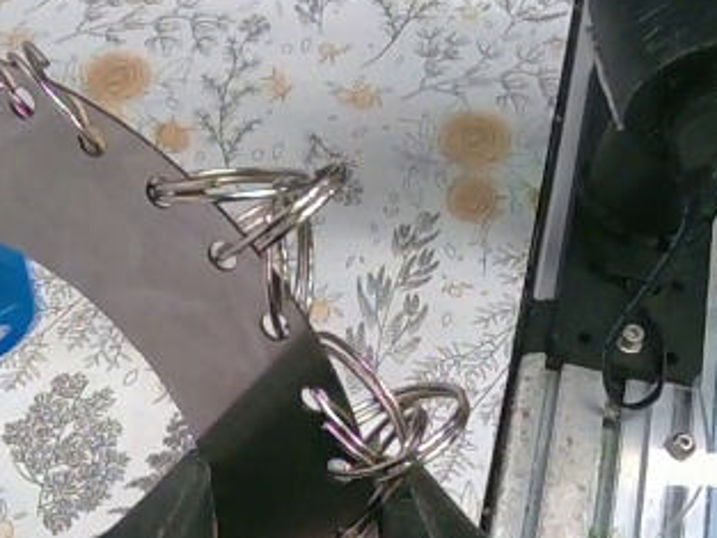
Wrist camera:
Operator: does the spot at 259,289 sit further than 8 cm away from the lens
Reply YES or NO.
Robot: YES
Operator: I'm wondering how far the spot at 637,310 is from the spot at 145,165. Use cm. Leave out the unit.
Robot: 34.7
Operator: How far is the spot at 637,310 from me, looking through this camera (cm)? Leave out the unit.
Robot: 42.2
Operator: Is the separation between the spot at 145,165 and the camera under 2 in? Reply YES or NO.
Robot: NO
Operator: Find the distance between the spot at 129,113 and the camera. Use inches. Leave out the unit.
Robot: 19.5
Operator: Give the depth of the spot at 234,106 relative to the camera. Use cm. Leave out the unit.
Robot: 50.1
